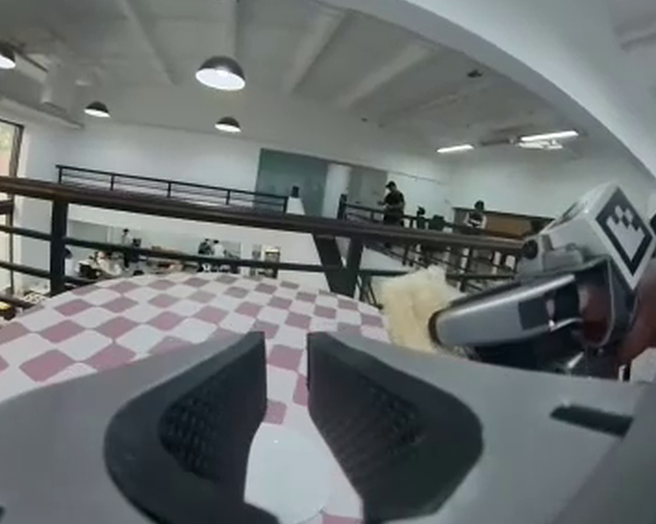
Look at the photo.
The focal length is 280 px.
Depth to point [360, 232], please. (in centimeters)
131.1
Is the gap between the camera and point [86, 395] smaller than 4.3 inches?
yes
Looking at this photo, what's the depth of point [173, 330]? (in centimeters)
55.5
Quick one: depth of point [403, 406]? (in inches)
2.9
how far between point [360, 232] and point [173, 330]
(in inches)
37.1
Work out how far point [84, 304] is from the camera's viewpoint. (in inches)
20.5
